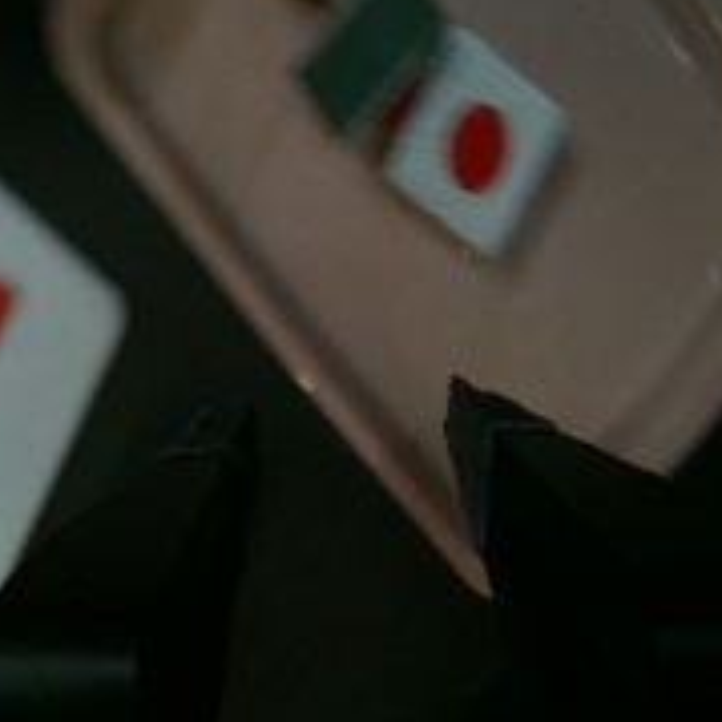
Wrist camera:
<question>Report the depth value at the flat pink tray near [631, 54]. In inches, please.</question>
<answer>~8.7 in.</answer>
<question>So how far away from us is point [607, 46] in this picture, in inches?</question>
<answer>~8.7 in.</answer>
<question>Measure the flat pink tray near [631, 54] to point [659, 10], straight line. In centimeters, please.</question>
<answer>~1.4 cm.</answer>
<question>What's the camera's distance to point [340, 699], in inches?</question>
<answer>~10.0 in.</answer>
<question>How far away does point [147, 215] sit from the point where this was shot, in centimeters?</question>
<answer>~23.5 cm.</answer>
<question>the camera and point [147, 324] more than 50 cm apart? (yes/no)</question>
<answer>No.</answer>
